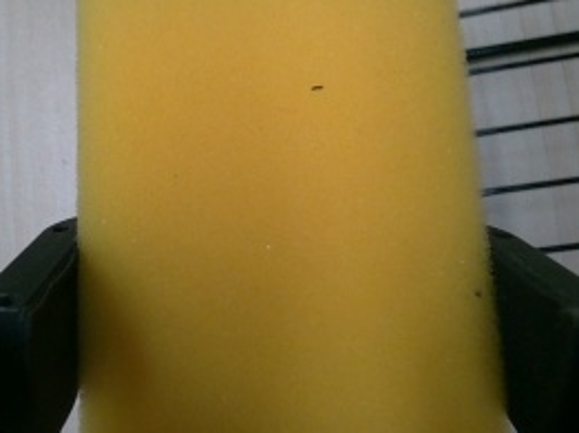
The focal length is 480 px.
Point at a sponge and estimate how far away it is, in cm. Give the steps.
Position in the image: (292, 343)
Endpoints: (78, 216), (478, 209)
Apparent size = sqrt((478 - 78)**2 + (216 - 209)**2) = 400 px
True size ~ 6.4 cm
Depth = focal length * true size / apparent size = 480 * 6.4 / 400 = 7.7 cm
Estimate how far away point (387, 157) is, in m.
0.075
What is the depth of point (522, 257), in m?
0.075
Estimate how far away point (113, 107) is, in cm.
7.8
